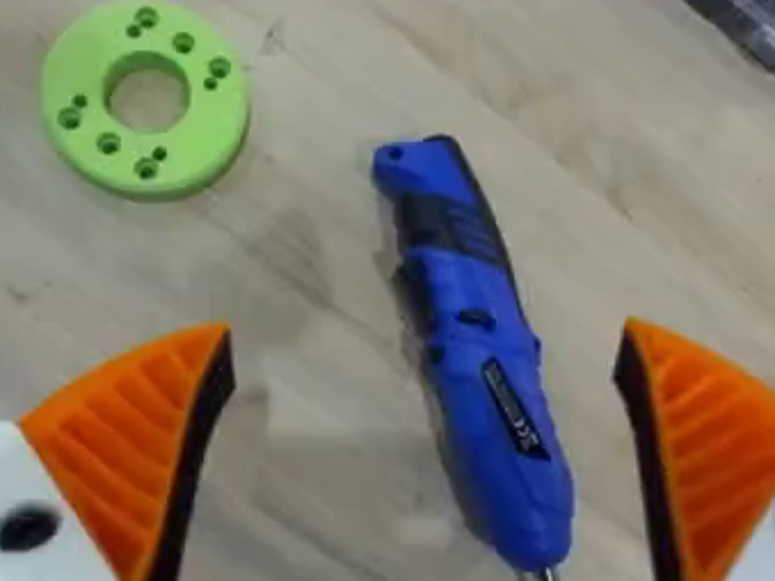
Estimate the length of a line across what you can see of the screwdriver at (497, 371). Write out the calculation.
True span: about 5.0 cm
Edge pixels: (430, 389), (541, 360)
Apparent span = sqrt((541 - 430)^2 + (389 - 360)^2) = 115 px
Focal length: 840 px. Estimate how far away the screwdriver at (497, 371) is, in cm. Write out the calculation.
Distance = focal length * true span / apparent span = 840 * 5.0 / 115 = 36.5 cm
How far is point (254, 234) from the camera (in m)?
0.400
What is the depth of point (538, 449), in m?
0.349
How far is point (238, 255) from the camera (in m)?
0.398
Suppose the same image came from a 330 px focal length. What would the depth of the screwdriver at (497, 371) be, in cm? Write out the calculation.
Distance = focal length * true span / apparent span = 330 * 5.0 / 115 = 14.3 cm
